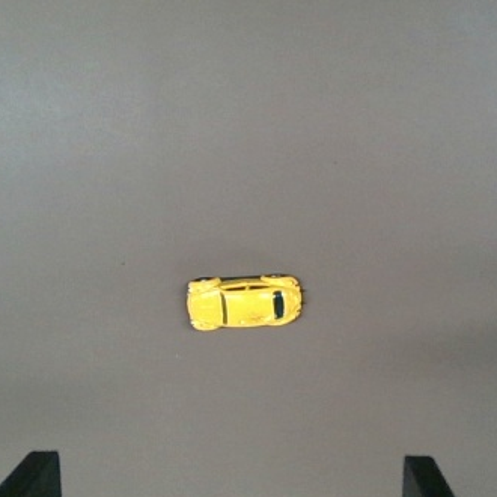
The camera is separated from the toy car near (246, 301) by 52.0 centimetres.
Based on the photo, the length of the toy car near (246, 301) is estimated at 10.5 centimetres.
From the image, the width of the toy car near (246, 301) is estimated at 4.4 centimetres.
